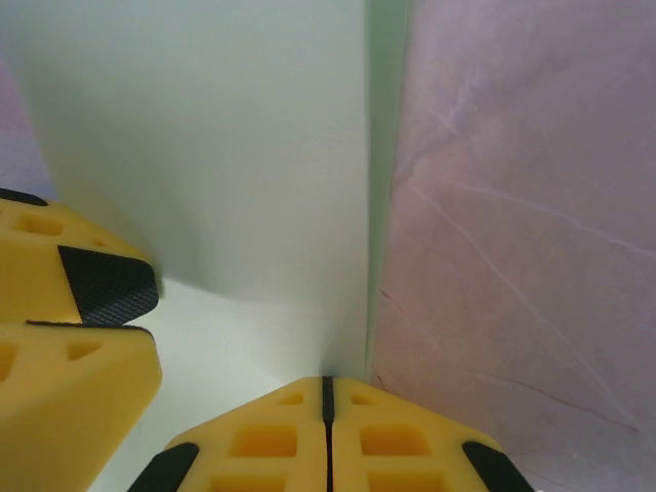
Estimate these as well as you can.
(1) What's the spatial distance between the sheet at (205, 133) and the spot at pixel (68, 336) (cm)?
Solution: 4.7
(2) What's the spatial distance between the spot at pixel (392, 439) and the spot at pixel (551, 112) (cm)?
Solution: 5.9
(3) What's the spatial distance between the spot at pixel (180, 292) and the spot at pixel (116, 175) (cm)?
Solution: 3.4
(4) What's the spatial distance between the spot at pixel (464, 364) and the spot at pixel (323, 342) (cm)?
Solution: 3.0
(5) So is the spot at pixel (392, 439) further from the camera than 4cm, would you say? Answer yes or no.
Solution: yes
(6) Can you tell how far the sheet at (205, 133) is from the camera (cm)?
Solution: 8.5
